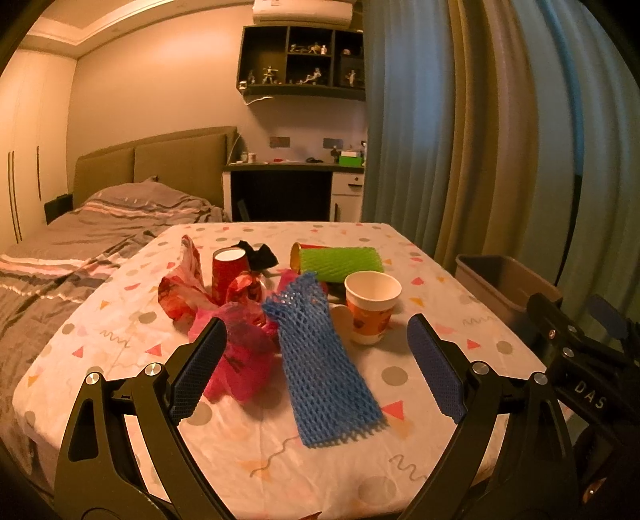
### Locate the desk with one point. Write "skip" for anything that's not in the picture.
296,180

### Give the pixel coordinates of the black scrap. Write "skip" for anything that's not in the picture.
260,253

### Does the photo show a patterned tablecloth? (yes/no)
yes

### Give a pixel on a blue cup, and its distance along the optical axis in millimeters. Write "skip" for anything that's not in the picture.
skip

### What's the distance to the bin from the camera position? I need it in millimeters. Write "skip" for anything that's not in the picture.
The bin sits 527 millimeters from the camera.

